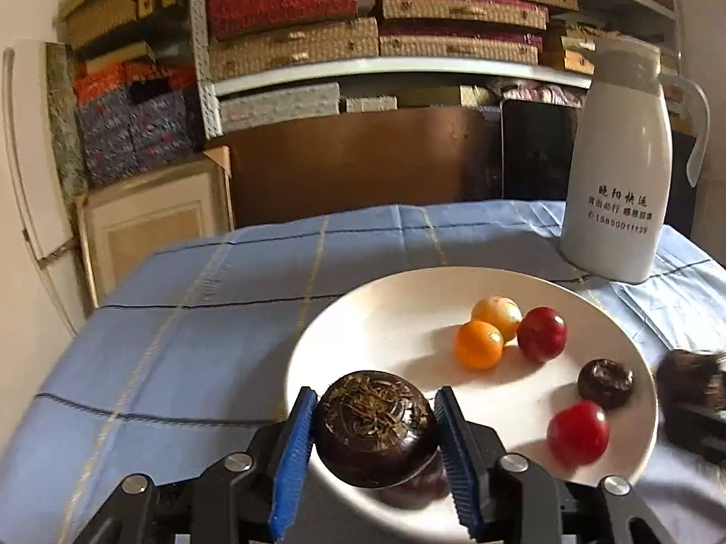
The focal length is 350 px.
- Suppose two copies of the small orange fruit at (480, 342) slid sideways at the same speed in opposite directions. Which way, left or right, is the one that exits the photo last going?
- left
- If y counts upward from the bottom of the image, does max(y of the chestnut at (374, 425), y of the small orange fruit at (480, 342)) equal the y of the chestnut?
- no
